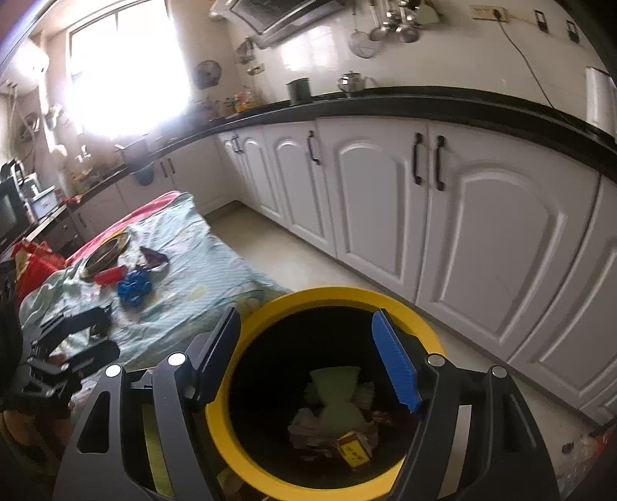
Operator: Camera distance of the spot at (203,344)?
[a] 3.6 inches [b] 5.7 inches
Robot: a
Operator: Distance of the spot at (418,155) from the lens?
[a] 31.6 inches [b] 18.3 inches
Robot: b
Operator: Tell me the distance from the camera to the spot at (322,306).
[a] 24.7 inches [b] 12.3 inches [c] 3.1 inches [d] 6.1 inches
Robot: b
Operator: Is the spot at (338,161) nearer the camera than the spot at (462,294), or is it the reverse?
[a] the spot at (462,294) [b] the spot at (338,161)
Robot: a
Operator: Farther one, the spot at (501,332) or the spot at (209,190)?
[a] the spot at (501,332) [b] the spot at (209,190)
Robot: b
